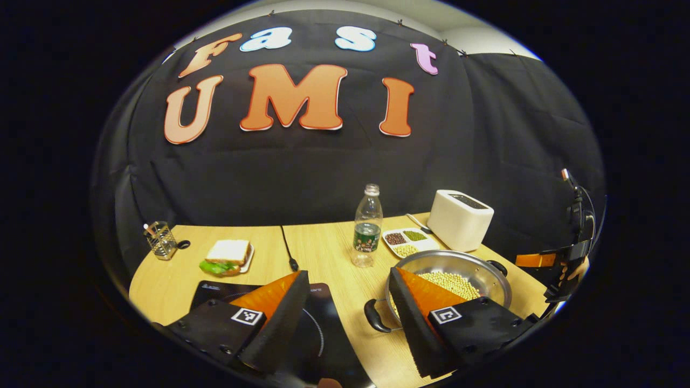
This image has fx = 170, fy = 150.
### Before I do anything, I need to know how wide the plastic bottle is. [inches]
About 2 in.

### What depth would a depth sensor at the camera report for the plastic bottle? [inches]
I'd estimate 14 in.

